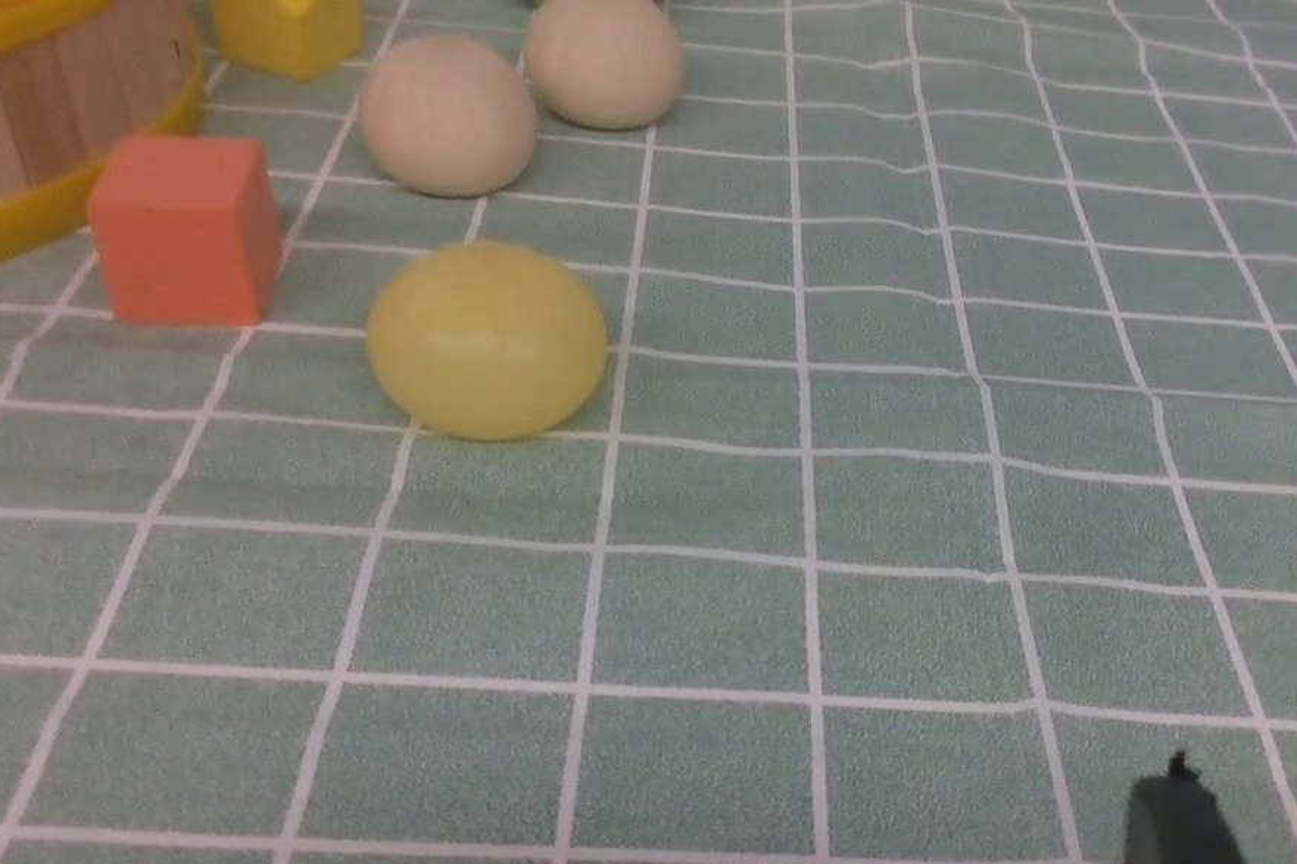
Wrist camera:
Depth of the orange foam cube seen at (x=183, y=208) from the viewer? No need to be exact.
33 centimetres, roughly.
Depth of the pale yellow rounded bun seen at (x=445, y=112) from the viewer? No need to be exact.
39 centimetres, roughly.
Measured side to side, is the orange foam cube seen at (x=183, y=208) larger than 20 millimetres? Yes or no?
Yes
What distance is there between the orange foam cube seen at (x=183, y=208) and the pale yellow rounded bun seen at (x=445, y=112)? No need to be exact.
Roughly 9 centimetres in a straight line.
